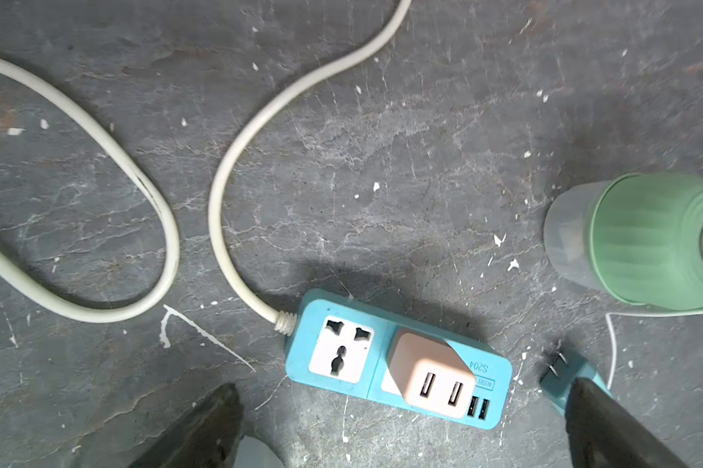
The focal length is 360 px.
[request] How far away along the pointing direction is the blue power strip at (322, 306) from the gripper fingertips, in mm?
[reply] roughly 112mm
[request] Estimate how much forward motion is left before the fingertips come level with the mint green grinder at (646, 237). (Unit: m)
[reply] roughly 0.13m
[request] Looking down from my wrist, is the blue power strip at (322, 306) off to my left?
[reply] yes
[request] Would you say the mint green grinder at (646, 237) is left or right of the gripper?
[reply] right
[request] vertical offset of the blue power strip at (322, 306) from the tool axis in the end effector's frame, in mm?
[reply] down: 69mm
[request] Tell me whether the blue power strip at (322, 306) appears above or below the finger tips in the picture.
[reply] above
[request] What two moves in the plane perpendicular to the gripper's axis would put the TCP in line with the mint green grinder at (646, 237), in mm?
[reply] right: 151mm / down: 31mm
